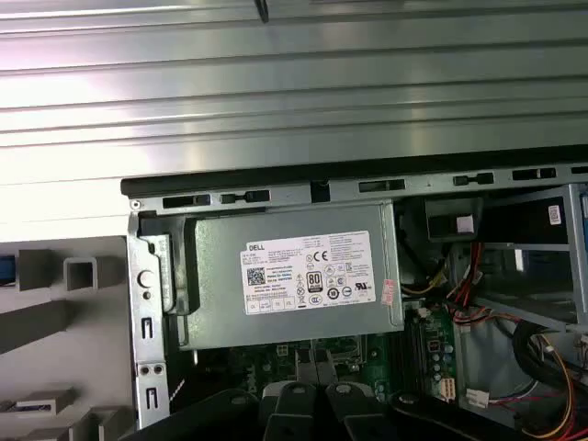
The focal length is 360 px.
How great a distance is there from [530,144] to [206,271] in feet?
1.219

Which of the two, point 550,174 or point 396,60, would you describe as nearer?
point 550,174

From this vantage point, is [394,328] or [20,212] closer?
[394,328]

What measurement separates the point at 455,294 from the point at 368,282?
149 mm

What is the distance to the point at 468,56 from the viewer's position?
1.279 ft

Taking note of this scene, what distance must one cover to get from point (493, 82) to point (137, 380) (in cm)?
43.1

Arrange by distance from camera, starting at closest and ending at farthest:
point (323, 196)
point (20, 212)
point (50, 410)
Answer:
point (323, 196)
point (50, 410)
point (20, 212)

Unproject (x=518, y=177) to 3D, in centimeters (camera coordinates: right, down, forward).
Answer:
(13.3, -2.8, 21.4)

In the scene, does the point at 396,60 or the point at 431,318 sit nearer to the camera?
the point at 431,318

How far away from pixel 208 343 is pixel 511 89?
400 millimetres

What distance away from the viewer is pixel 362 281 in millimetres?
216

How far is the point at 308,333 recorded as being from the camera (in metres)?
0.215

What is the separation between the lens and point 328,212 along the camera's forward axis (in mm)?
217

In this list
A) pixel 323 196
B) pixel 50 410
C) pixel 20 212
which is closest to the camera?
pixel 323 196

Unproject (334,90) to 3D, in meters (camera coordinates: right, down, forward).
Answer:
(0.043, -0.143, 0.383)

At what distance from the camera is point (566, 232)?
0.226m

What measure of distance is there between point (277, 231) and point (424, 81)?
27.7 centimetres

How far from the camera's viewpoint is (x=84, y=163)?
1.223 feet

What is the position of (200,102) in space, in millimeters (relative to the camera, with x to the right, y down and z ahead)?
(-98, -129, 379)

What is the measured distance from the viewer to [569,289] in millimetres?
323

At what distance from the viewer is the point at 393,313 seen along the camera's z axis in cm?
21.6

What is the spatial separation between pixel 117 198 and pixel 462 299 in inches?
13.70

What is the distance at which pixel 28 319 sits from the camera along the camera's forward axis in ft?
1.005
